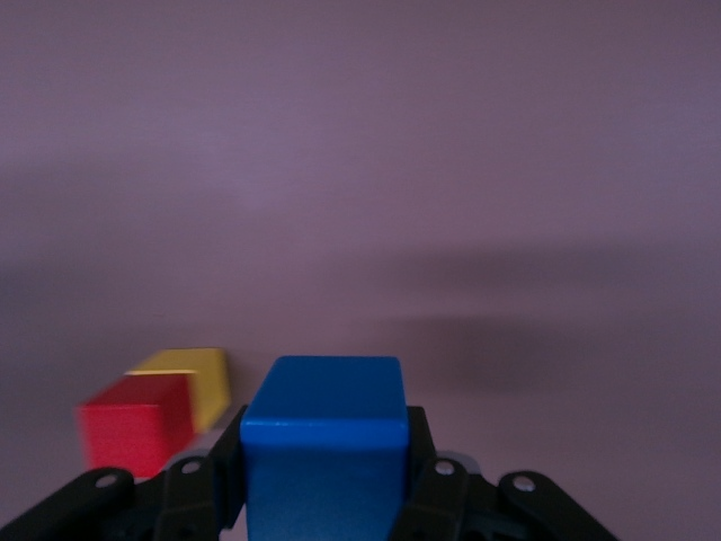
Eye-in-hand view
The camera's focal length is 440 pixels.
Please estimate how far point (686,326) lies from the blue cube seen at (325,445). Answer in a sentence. Point (686,326) and the blue cube seen at (325,445) are 12.3 in apart.
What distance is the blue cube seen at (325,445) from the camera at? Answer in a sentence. The blue cube seen at (325,445) is at a depth of 4.9 in.
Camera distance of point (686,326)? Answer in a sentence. The estimated depth of point (686,326) from the camera is 12.4 in.
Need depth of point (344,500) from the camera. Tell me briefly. The camera's distance to point (344,500) comes out to 5.0 in.
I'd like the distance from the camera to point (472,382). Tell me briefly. Point (472,382) appears at a camera distance of 13.2 in.
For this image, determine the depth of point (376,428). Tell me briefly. The camera depth at point (376,428) is 4.9 in.
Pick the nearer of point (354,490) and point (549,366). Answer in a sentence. Between point (549,366) and point (354,490), the nearer to the camera turns out to be point (354,490).
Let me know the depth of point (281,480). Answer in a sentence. From the look of it, point (281,480) is 5.0 in from the camera.
